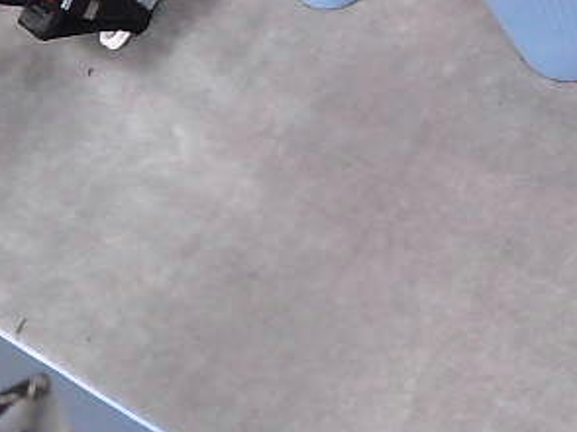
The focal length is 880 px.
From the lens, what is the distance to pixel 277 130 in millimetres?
467

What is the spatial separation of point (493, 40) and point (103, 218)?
23.0 cm

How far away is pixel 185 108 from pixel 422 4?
144mm

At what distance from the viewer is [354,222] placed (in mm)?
422

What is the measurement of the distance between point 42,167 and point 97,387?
5.91 inches

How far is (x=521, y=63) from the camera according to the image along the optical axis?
0.417 metres

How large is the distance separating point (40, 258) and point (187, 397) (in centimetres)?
13.6

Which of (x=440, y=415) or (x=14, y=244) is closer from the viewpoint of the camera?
(x=440, y=415)

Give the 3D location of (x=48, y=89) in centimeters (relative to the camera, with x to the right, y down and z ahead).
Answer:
(-14.6, -7.8, 56.2)

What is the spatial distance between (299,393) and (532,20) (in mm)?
190

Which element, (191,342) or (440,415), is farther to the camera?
(191,342)

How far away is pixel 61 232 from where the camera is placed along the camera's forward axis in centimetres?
50.6

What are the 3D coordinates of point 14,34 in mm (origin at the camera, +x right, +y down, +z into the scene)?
(-177, -118, 600)

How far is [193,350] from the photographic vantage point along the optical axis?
0.433m

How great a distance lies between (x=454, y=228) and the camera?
39.6 cm

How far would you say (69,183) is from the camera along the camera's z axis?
1.704ft

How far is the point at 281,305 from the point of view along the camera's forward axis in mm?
421

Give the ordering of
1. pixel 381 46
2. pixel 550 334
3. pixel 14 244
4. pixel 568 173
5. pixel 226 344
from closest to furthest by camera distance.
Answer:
1. pixel 550 334
2. pixel 568 173
3. pixel 226 344
4. pixel 381 46
5. pixel 14 244

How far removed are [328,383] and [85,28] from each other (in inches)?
10.17

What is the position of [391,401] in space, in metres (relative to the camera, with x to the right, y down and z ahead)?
(0.044, 0.080, 0.375)

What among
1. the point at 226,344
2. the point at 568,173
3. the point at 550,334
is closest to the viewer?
the point at 550,334

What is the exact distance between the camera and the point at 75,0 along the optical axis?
0.498m

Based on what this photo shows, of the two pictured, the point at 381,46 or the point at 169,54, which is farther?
the point at 169,54
